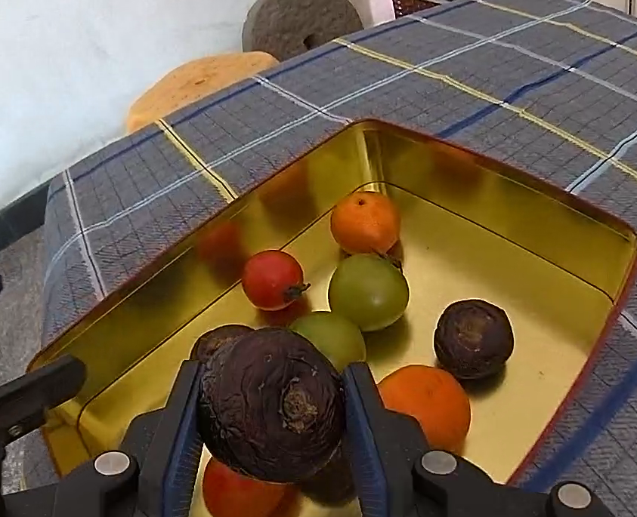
Give me the range from the camera to the wrinkled dark purple passion fruit at (273,408). Answer in inches. A rough figure will do. Return JSON.
Answer: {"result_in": 4}
What distance separates pixel (419,352) from the camera (inches)? A rough figure will do. Return JSON.
Answer: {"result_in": 8}
Which is nearer to the camera, would you say: pixel (390,237) or pixel (508,100)? Return JSON.
Answer: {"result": "pixel (390,237)"}
How far off is pixel (133,318) from whoever took this picture (inches)? A rough figure will do. Return JSON.
Answer: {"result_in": 9}
Check: pixel (75,24) nearer than 36 inches to camera? Return JSON.
Answer: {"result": false}
